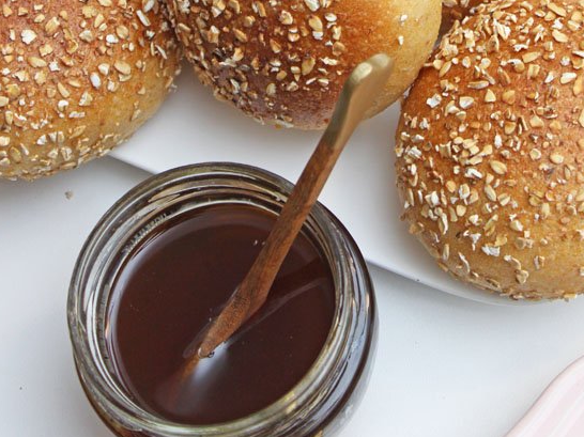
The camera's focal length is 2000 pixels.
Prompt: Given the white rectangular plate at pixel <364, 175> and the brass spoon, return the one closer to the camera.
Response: brass spoon

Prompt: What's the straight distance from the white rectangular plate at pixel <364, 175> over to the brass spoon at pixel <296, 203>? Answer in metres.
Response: 0.081

